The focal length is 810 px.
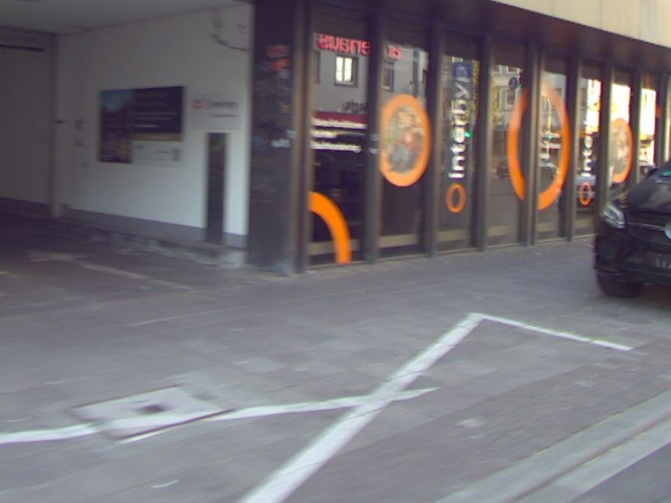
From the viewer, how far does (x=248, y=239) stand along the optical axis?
9.31 m

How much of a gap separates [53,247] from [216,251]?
7.81 ft

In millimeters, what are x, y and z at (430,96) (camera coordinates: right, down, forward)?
(1228, -1972, 10754)

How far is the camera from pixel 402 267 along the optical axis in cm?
965

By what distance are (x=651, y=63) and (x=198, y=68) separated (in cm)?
962

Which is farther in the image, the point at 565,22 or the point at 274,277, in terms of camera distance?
the point at 565,22

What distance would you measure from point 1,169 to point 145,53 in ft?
15.1

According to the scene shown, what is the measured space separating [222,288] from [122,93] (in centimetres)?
434

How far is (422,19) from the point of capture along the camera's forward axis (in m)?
10.4

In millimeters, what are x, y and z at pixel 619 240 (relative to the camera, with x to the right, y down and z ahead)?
(2766, -128, 8509)

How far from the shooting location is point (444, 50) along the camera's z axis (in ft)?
39.4

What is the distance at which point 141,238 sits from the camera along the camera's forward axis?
33.6 feet

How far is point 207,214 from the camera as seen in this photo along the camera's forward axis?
9.77 meters

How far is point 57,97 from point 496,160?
6.89 m

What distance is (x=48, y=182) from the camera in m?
12.3

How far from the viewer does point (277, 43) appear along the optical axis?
28.8ft

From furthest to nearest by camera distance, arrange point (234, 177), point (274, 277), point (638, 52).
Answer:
point (638, 52) → point (234, 177) → point (274, 277)

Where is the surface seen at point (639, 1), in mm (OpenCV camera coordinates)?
(4037, -3259, 11253)

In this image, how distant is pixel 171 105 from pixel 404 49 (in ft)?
13.0

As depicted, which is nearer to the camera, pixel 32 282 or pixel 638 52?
pixel 32 282

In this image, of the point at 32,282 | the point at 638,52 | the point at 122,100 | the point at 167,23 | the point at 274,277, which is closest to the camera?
the point at 32,282

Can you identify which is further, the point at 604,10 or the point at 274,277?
the point at 604,10

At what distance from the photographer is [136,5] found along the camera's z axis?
31.3 feet
